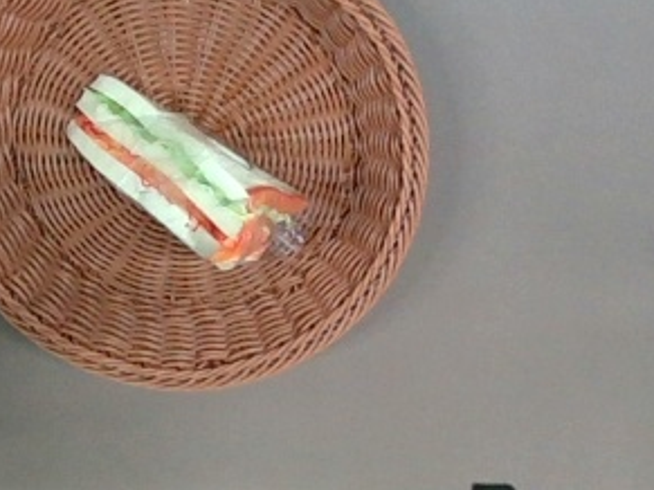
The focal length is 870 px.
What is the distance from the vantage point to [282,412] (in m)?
0.62

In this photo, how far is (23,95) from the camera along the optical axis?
0.53 m

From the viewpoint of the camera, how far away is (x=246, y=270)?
576 millimetres

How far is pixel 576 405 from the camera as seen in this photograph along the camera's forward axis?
63.7cm

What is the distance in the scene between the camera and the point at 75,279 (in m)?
0.56

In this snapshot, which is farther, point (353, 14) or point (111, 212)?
point (111, 212)

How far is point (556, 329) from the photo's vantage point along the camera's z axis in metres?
0.62

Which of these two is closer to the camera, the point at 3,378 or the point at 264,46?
the point at 264,46

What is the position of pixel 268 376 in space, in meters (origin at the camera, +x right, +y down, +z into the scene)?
(-0.037, 0.083, 0.553)

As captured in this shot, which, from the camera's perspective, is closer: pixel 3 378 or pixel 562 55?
pixel 562 55

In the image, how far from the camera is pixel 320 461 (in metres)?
0.64

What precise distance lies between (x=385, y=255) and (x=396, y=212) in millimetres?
27

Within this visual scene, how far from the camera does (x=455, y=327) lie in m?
0.61

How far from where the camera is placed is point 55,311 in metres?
0.54

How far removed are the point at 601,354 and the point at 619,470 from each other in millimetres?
97

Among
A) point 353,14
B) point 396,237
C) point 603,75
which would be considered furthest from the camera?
point 603,75

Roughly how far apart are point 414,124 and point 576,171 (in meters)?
0.14

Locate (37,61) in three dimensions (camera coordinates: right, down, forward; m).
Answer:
(-0.179, -0.113, 0.525)

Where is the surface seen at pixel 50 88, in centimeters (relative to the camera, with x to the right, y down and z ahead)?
(-17.2, -9.7, 53.2)

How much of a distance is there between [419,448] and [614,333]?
0.16 metres

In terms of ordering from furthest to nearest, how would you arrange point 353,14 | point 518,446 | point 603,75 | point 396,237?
1. point 518,446
2. point 603,75
3. point 396,237
4. point 353,14

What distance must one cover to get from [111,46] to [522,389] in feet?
1.21

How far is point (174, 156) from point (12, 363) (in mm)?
227
